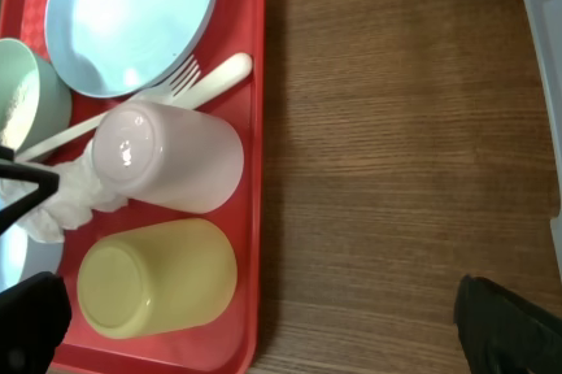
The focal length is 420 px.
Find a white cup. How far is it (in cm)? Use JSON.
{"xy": [166, 148], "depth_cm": 23.9}
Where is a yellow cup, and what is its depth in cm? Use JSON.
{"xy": [157, 273], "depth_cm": 23.0}
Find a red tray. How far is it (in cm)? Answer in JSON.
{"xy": [209, 348], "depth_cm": 29.3}
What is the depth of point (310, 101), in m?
0.296
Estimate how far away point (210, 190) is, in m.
0.283
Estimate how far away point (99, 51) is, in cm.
38.3
